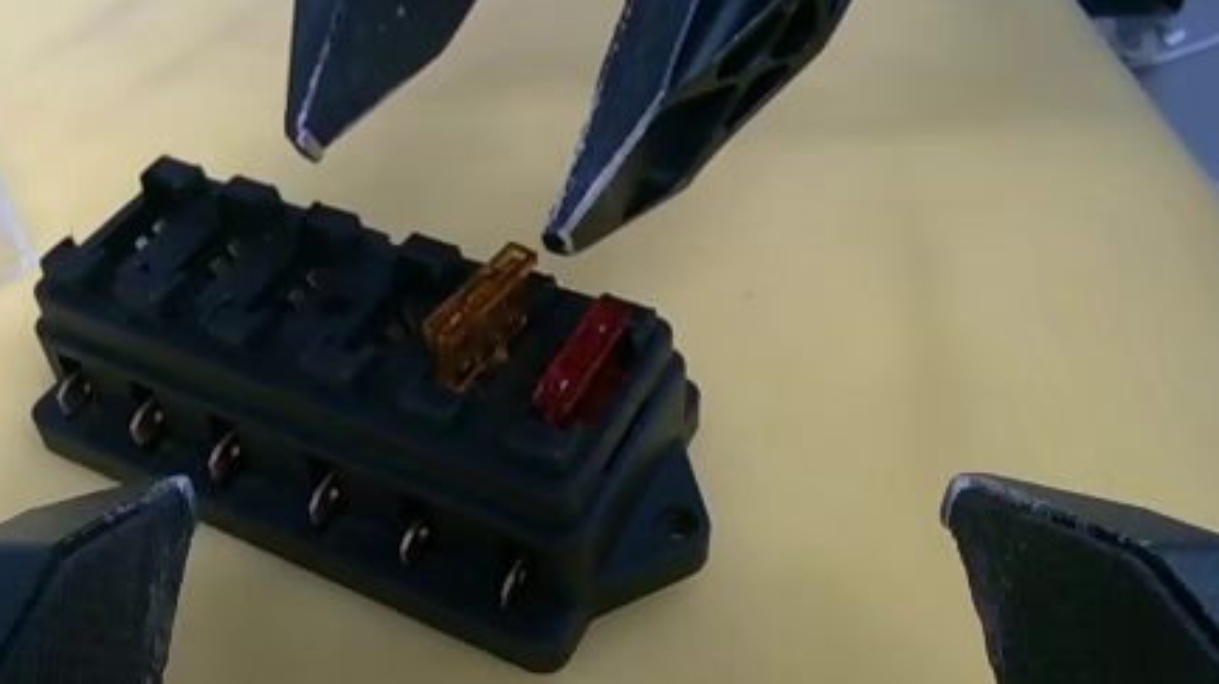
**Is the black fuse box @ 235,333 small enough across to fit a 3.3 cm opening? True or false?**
false

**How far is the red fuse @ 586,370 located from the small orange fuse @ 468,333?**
approximately 1.6 cm

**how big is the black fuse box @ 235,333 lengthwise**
approximately 10.5 cm

